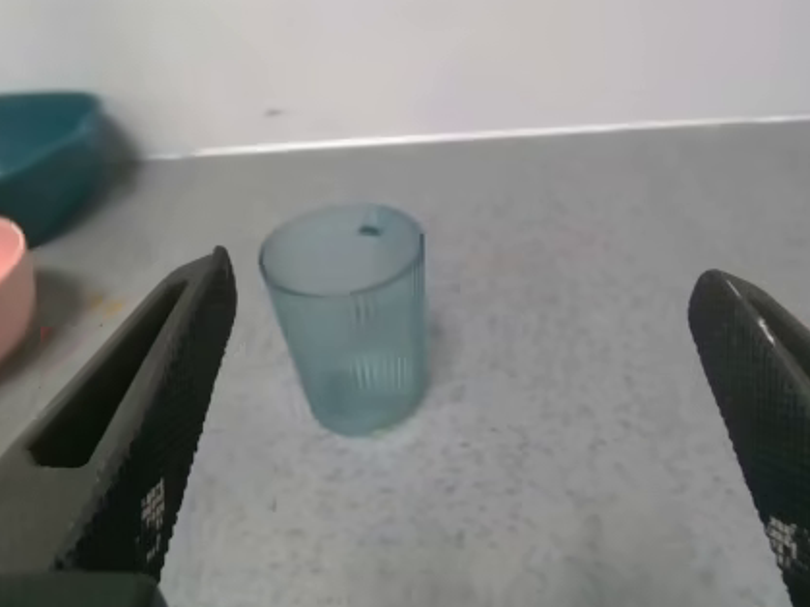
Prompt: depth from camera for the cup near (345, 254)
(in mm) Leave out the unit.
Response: 368

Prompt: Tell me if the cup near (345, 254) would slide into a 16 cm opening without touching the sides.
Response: yep

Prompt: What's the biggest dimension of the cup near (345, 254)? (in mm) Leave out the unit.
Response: 126

